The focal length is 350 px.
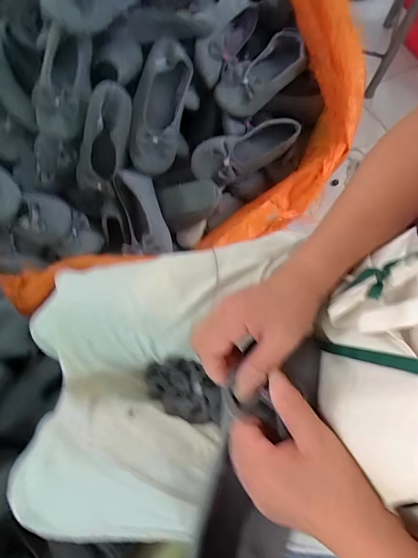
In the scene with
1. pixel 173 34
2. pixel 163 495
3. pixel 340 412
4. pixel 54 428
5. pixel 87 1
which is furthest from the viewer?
pixel 173 34

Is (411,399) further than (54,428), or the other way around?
(54,428)

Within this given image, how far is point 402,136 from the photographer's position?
1.022 ft

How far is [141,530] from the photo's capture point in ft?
1.134

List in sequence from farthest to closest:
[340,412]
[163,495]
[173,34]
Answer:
[173,34] → [163,495] → [340,412]

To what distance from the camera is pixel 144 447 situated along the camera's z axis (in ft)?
1.180

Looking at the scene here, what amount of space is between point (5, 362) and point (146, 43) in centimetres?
63.1

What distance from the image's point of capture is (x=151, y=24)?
0.647m

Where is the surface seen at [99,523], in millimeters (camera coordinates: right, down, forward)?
(-113, 250, 354)

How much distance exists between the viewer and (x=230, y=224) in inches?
26.84

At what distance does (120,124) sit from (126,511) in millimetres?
592

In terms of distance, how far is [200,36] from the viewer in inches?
27.05

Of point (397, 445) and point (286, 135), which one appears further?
point (286, 135)

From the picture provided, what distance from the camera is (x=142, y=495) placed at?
342 millimetres

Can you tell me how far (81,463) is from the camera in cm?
35.2

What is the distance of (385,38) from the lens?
3.907 feet

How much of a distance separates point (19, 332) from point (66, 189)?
33.5cm

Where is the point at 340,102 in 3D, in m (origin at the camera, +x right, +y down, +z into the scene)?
(0.265, -0.356, 0.696)

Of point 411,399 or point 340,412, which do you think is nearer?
point 411,399

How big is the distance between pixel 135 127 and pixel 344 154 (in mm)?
395

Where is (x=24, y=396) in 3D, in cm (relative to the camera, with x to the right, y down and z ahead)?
(-32.1, 20.4, 60.1)

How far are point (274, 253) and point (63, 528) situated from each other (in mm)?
371

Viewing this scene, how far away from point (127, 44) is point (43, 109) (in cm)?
20.3
